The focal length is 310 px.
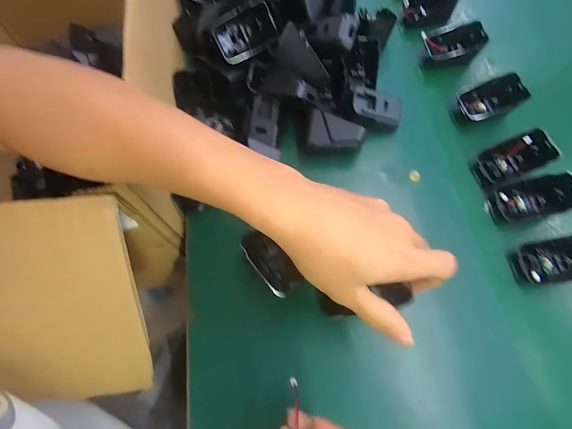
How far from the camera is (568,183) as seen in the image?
314 mm

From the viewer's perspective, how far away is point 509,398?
91.6cm

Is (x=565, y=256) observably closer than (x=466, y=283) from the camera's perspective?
Yes

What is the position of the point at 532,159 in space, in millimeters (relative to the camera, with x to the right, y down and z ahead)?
(269, -60, 341)

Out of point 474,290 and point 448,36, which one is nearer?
point 448,36

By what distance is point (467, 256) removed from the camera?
0.960 meters

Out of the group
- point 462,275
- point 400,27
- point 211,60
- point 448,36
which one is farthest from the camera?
point 462,275

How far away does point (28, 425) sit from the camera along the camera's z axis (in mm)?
231

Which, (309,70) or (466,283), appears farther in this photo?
(466,283)

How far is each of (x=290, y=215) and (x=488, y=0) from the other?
98.3 centimetres

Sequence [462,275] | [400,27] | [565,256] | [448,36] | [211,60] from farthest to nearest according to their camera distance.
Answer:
[462,275], [400,27], [448,36], [211,60], [565,256]

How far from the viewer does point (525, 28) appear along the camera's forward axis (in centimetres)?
70.7

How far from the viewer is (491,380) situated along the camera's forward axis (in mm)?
978

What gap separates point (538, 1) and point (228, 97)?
0.770 meters

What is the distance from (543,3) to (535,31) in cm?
5.8

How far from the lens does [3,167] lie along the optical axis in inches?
8.48

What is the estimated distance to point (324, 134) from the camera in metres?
0.339

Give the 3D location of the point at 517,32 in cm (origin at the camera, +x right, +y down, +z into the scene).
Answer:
(53.8, -42.2, 72.7)

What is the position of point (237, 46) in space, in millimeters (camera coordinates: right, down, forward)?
(-59, -206, 384)

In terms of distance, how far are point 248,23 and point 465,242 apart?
892 millimetres

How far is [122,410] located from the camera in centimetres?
36.5

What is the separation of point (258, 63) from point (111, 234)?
0.256 meters

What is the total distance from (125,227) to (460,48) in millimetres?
440
